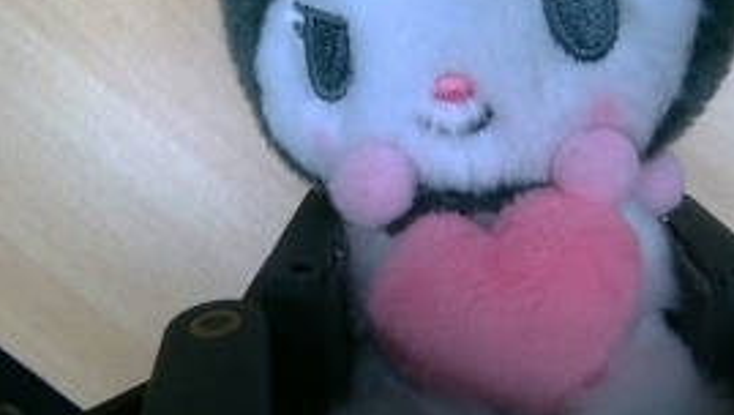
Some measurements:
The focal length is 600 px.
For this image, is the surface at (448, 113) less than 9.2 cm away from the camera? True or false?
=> True
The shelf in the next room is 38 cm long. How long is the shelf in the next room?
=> 38 cm
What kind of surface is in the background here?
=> A pale, wood-grain surface
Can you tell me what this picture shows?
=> A close-up of a soft plush toy with a white face and dark hood, with a fuzzy pink heart at its chest and black gripper parts around it.
